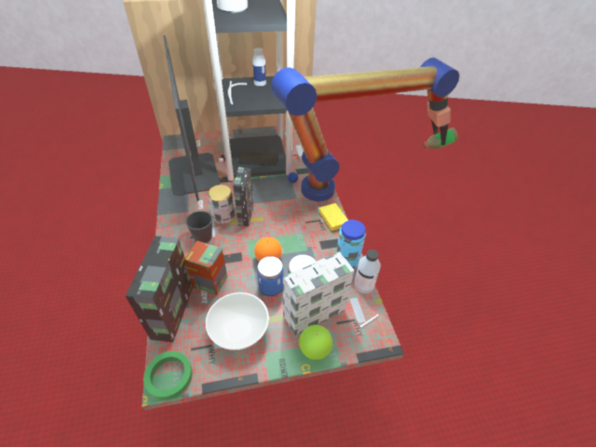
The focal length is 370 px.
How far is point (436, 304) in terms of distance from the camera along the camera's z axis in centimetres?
203.0

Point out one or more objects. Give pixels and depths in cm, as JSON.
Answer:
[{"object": "cup", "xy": [198, 223], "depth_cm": 114.4}, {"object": "bowl", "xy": [237, 321], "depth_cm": 94.9}, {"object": "jar", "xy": [270, 276], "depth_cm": 94.1}]

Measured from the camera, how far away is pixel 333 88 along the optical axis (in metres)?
1.017

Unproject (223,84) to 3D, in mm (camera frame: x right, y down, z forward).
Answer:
(-262, -492, 1291)

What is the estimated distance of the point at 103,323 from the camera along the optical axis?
6.211ft

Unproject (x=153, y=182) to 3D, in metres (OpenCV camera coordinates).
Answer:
(-1.059, -0.296, 2.670)

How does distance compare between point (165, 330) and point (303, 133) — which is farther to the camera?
point (303, 133)

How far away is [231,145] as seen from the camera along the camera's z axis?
1469mm

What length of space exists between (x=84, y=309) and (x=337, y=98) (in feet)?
5.724

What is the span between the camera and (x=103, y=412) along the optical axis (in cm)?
160.4

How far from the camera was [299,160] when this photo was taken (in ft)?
4.733

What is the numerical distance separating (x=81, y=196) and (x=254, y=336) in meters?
2.210

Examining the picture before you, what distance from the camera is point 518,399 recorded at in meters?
1.688

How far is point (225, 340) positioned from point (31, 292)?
1.694 m

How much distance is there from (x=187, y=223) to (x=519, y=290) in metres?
1.940

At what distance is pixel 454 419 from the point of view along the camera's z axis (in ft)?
5.323

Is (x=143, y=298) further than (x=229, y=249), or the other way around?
(x=229, y=249)
